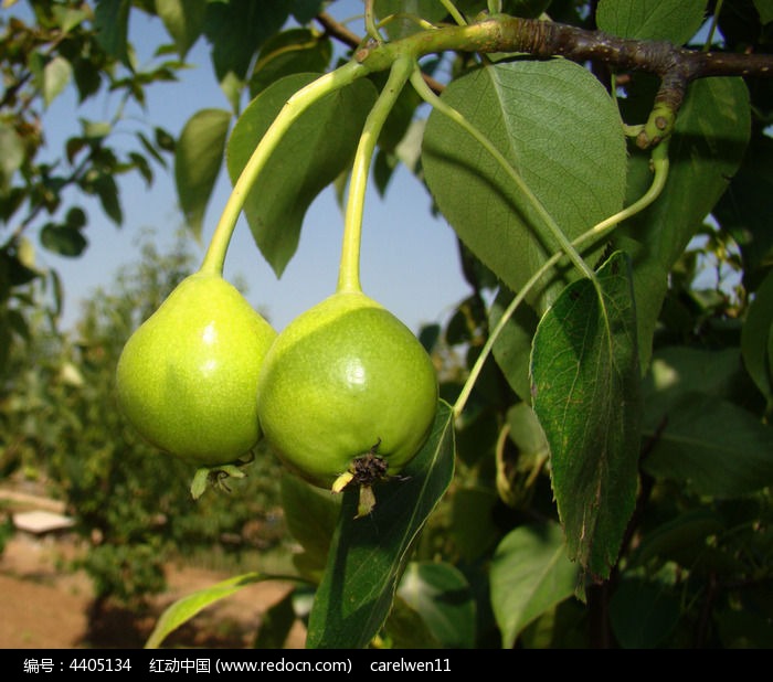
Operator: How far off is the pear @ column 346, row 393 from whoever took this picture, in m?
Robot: 0.210 m.
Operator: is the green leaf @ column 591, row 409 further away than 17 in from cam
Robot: Nope.
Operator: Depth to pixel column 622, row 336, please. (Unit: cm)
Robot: 24.1 cm.
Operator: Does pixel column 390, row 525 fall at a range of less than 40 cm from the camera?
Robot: Yep.
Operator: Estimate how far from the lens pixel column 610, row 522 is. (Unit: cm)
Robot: 23.9 cm.
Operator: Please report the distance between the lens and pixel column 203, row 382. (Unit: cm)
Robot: 21.9 cm.
